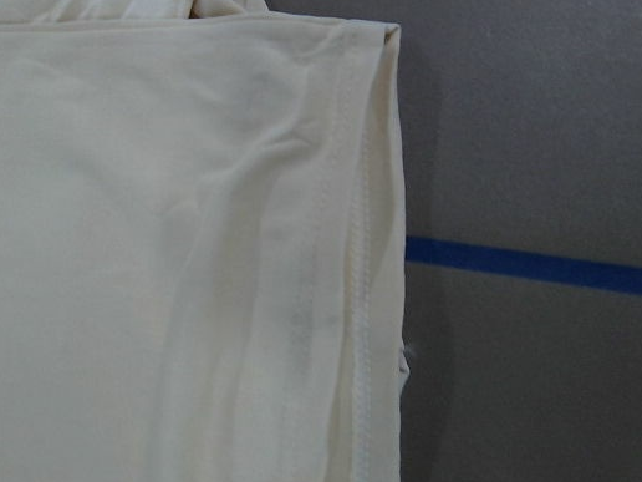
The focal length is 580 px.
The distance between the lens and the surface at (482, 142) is 224 millimetres.
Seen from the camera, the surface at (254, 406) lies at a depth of 226 millimetres.
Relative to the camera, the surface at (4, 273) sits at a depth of 246 millimetres.
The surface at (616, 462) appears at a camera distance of 209 millimetres.
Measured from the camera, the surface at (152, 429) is 233 millimetres away.
